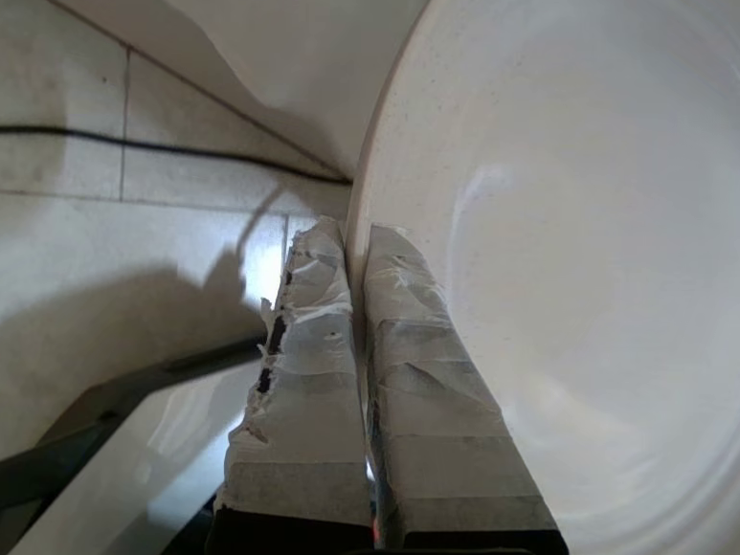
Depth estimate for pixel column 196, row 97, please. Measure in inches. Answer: 25.3 inches.
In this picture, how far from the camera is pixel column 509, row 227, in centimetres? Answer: 17.1 centimetres.
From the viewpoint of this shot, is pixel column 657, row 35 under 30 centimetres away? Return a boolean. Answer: True
